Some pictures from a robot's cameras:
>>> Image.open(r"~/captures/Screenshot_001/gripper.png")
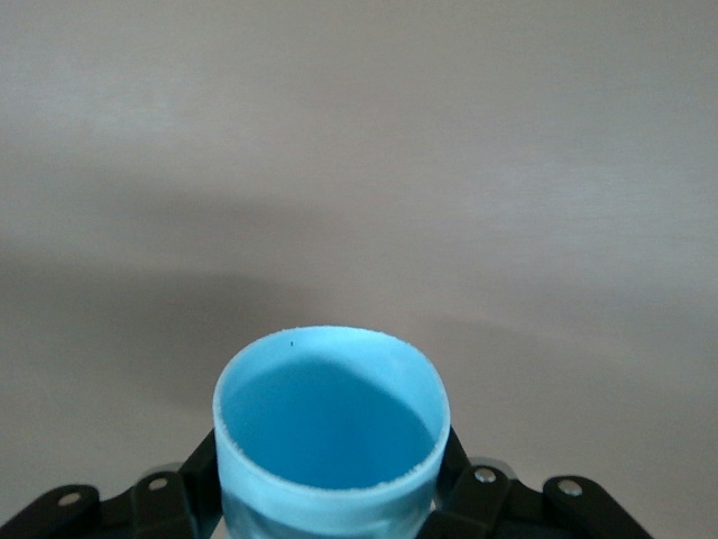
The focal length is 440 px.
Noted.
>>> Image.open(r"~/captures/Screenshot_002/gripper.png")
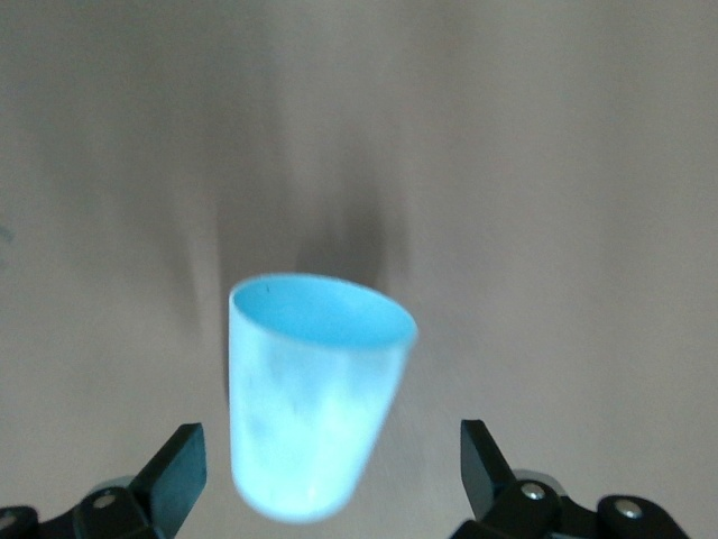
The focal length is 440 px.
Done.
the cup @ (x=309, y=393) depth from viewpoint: 16.1cm
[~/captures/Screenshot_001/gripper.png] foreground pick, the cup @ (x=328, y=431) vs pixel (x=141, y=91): the cup @ (x=328, y=431)
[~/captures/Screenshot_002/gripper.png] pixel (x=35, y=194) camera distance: 19.6cm
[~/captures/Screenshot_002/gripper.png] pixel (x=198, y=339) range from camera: 21.4cm
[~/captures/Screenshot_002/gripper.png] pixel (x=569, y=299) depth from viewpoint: 23.1cm
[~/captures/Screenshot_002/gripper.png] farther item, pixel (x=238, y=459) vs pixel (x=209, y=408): pixel (x=209, y=408)
